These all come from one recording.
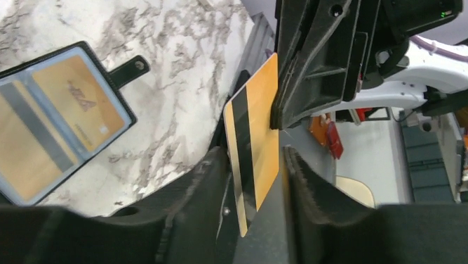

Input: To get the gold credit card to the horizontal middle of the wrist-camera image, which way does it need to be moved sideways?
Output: Right.
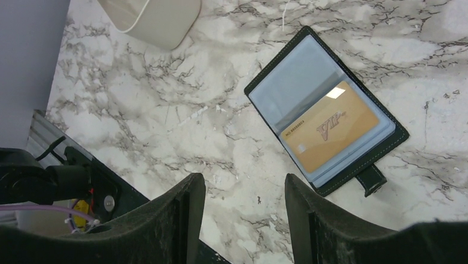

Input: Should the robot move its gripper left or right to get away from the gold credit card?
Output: Left.
